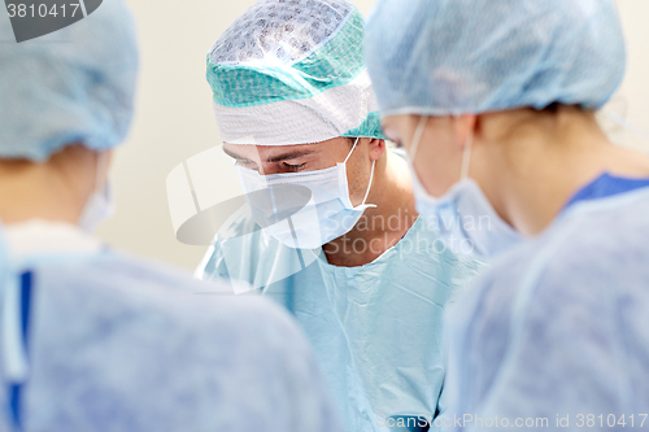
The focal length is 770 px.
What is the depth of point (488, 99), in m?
0.633
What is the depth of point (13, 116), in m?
0.545
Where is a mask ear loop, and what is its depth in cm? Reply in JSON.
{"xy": [466, 156], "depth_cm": 65.4}
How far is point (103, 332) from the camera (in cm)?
50.1
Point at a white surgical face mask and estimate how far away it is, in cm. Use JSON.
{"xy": [462, 210], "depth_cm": 68.8}
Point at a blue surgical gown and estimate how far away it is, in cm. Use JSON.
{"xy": [358, 315], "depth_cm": 97.1}
